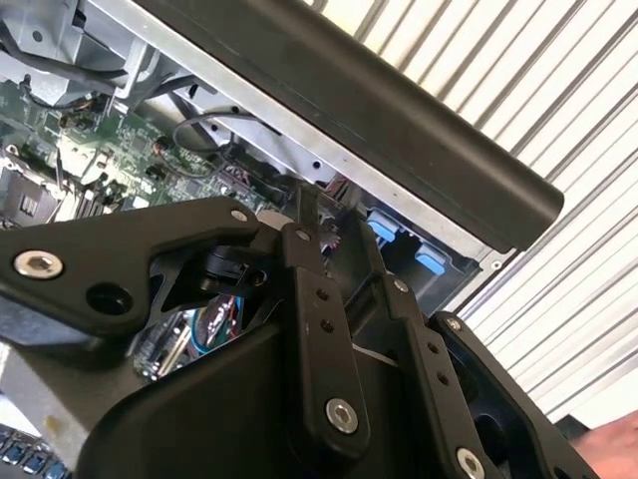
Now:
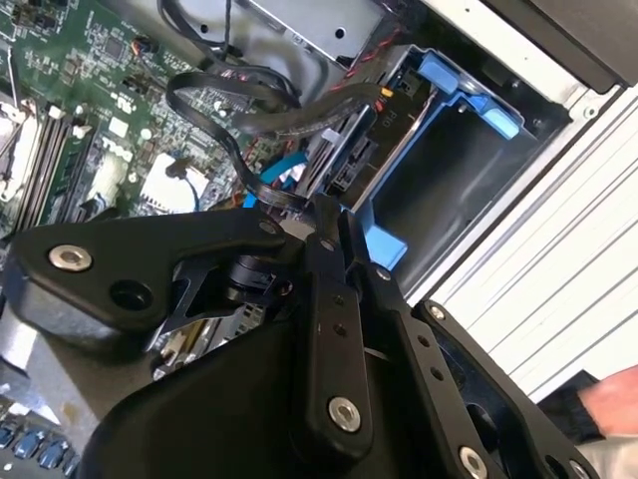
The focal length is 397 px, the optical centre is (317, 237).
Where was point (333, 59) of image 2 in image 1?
[312, 182]
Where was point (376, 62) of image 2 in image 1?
[342, 196]
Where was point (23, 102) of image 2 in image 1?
[64, 182]
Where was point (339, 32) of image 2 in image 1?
[316, 163]
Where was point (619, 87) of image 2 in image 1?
[515, 250]
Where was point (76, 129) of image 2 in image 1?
[105, 208]
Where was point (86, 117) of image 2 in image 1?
[114, 195]
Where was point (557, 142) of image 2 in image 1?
[476, 280]
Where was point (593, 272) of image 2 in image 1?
[560, 340]
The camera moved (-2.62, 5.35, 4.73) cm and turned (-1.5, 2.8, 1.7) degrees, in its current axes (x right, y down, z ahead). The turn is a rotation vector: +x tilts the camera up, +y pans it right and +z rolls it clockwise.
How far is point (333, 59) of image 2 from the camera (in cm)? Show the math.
Match in image 1: (312, 182)
Lens distortion: small
Corrected for the turn = (312, 182) rotated by (1.5, -2.8, -1.7) degrees = (291, 172)
Parallax in y = 172 - 59 = 113 px
Pixels from centre = 172 - 237 = -65 px
Depth = (focal length × move down - pixels from centre × move ahead) / parallax = (397 × 5.35 - (-65) × 4.73) / 113 = (2123.95 - (-307.45)) / 113 = 2431.4 / 113 = 21.5 cm
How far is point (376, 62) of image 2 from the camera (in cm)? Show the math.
Match in image 1: (342, 196)
Lens distortion: small
Corrected for the turn = (342, 196) rotated by (1.5, -2.8, -1.7) degrees = (321, 185)
Parallax in y = 185 - 62 = 123 px
Pixels from centre = 185 - 237 = -52 px
Depth = (focal length × move down - pixels from centre × move ahead) / parallax = (397 × 5.35 - (-52) × 4.73) / 123 = (2123.95 - (-245.96)) / 123 = 2369.91 / 123 = 19.3 cm
